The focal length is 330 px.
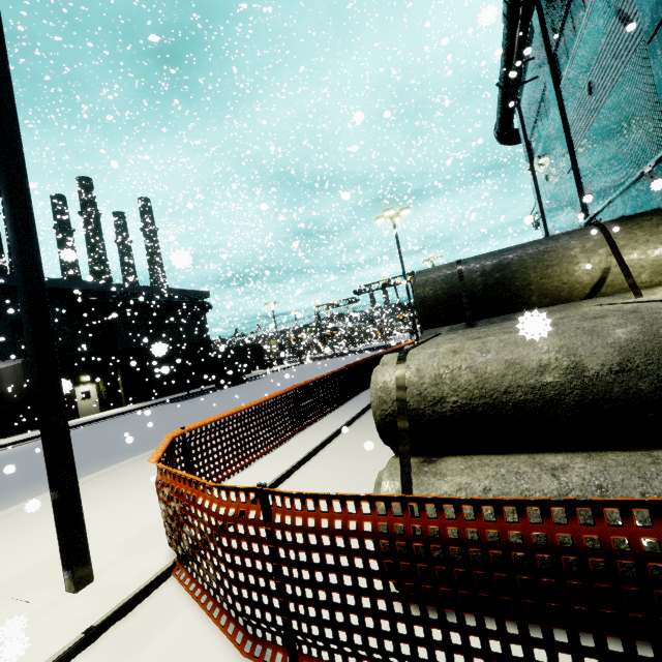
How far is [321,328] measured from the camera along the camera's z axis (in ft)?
190

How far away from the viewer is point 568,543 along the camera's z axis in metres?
2.05

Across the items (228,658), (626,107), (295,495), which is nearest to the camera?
(295,495)

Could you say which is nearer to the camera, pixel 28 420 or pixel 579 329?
pixel 579 329

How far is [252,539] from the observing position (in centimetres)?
224

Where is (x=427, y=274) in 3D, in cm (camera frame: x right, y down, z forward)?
(269, -157, 920)

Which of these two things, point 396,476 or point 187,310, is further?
point 187,310

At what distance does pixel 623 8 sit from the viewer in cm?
880

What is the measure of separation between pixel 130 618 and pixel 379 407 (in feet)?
9.66

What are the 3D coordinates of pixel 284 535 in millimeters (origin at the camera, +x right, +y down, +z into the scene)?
(-293, 1298, 2104)

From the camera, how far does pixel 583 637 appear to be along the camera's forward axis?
205 cm

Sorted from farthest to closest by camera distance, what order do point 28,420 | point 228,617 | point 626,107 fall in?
point 28,420 > point 626,107 > point 228,617

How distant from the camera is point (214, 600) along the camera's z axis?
284 cm

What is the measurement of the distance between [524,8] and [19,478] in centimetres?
2413

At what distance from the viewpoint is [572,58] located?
12508 millimetres

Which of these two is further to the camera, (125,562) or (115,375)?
(115,375)

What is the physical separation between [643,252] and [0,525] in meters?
13.2

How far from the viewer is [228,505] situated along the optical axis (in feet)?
7.97

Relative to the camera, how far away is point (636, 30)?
8445mm

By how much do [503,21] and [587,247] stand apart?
12597mm

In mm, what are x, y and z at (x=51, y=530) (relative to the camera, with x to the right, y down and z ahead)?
(-4210, 2996, 4980)

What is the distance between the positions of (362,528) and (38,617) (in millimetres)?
3396

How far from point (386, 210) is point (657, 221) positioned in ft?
52.5
